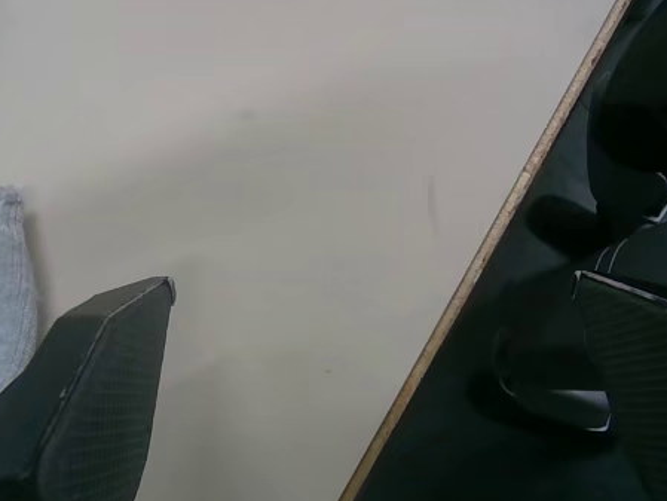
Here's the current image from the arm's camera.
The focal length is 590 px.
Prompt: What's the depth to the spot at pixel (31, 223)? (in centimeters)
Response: 13.7 centimeters

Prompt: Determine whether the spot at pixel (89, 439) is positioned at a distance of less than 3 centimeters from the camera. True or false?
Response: False

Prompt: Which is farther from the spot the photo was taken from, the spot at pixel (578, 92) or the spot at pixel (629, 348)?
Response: The spot at pixel (578, 92)

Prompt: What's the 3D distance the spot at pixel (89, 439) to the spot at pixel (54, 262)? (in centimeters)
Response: 7.9 centimeters

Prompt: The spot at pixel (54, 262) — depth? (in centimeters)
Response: 13.1 centimeters

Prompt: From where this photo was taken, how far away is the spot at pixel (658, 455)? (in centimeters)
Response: 7.9 centimeters

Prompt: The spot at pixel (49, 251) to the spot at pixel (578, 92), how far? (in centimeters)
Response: 12.9 centimeters

